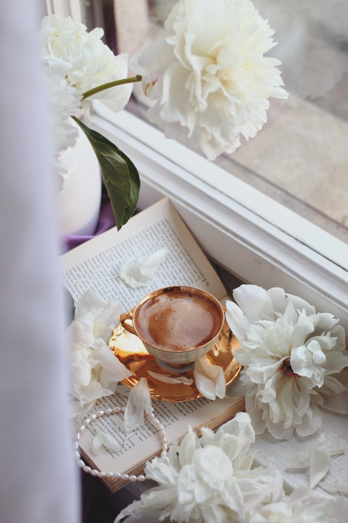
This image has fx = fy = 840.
Prompt: What width must the gripper clear to close on the string of pearls at (x=116, y=475)? Roughly is fine. Reply in plain English.
Response: The physical width of the string of pearls at (x=116, y=475) comes out to 8 cm.

Prompt: Give me the width of the ceramic cup at (x=176, y=325), please. Roughly is fine. Reply in plain English.
Response: To fit around the ceramic cup at (x=176, y=325), the fingers should spread 9 cm.

Prompt: Quick check: width of the gold rimmed teacup at (x=176, y=352)? Roughly is fine. Reply in plain English.
Response: The span of the gold rimmed teacup at (x=176, y=352) from edge to edge is 9 cm.

Prompt: Could you work out the distance between the open book at (x=109, y=287) and the ceramic cup at (x=176, y=325)? Roughly is fine. Reply in plain English.
Response: Between the open book at (x=109, y=287) and the ceramic cup at (x=176, y=325), the distance is 11 cm.

